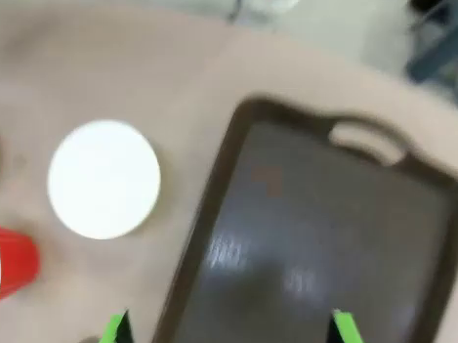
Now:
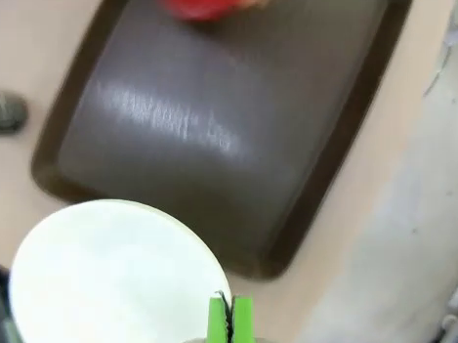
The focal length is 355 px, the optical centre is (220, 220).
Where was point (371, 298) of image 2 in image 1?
out of view
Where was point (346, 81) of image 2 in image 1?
[416, 307]
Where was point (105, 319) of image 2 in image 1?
out of view
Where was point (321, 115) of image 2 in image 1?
out of view
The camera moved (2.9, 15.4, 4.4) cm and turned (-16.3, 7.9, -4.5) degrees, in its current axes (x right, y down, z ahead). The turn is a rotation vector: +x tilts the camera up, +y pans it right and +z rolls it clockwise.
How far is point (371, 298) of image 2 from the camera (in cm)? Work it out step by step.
Match in image 1: out of view, so can't triangulate
Depth ≈ 145.0 cm
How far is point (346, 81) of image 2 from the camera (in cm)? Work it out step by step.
Match in image 1: (416, 307)
Lens distortion: too large to triangulate
Depth ≈ 34.2 cm
